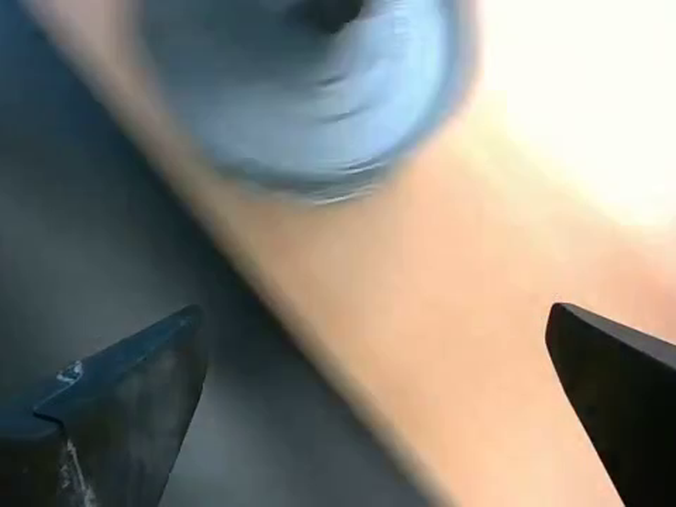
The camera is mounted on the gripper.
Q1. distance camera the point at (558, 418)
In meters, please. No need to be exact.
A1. Roughly 0.14 meters.

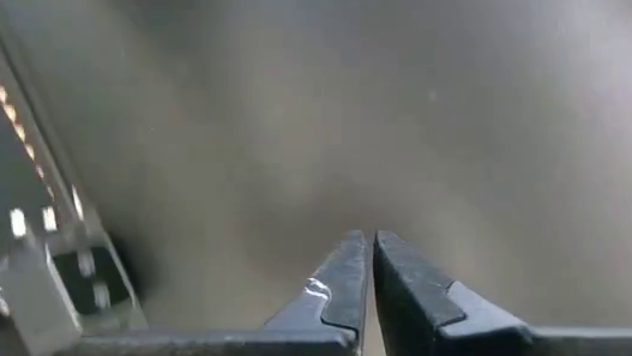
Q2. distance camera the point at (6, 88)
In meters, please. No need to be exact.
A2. Roughly 0.25 meters.

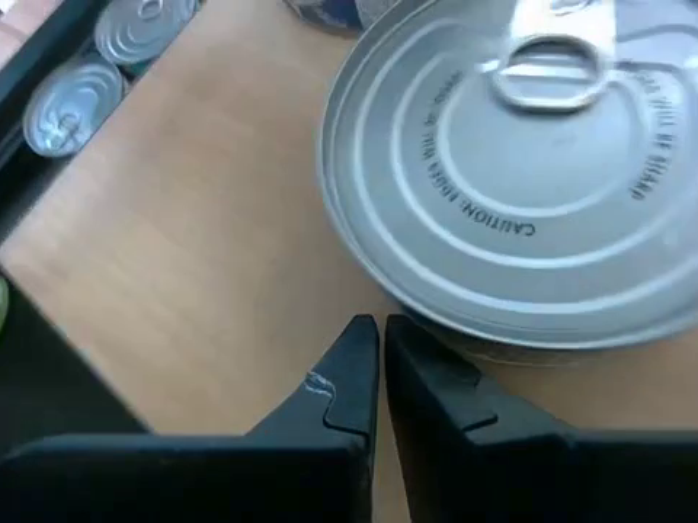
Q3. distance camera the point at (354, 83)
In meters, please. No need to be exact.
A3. Roughly 0.11 meters.

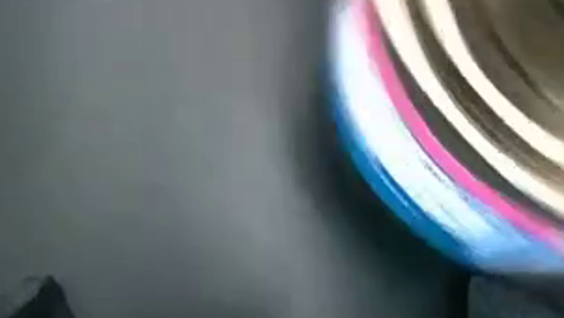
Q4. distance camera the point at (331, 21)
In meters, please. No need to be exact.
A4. Roughly 0.12 meters.

